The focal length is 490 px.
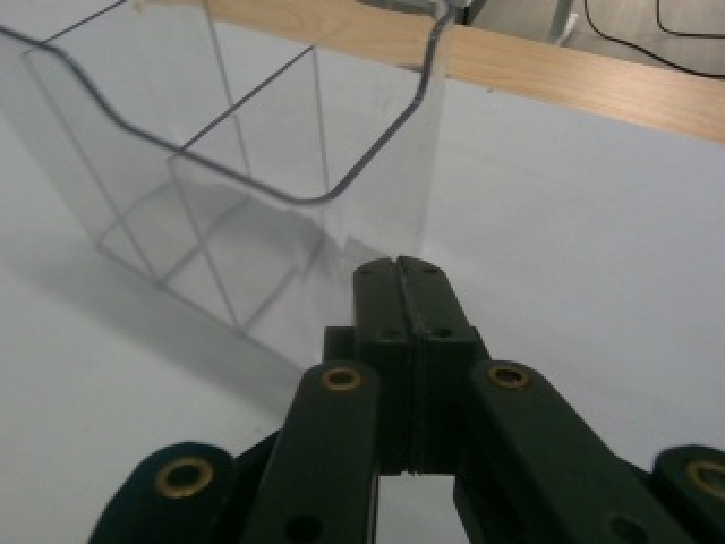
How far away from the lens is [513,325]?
179 millimetres

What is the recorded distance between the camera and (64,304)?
0.612 feet

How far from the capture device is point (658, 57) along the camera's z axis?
4.656ft

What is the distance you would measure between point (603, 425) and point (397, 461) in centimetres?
10.7

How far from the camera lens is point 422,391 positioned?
0.077 m

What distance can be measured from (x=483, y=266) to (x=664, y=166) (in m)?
0.108

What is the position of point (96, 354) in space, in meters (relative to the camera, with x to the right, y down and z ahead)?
(-0.095, 0.030, 0.173)

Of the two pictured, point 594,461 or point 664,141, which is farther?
point 664,141

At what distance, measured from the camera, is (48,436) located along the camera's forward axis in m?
0.156

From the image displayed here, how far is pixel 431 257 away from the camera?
0.652 feet

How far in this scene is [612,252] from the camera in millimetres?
199

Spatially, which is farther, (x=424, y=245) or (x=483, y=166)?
(x=483, y=166)

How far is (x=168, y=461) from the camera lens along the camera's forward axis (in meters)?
0.058

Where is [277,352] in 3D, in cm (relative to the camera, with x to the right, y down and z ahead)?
(-3.0, 2.8, 17.2)

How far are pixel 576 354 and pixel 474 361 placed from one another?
0.110m

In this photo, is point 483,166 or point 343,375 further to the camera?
point 483,166

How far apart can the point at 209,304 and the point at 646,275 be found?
0.166 m
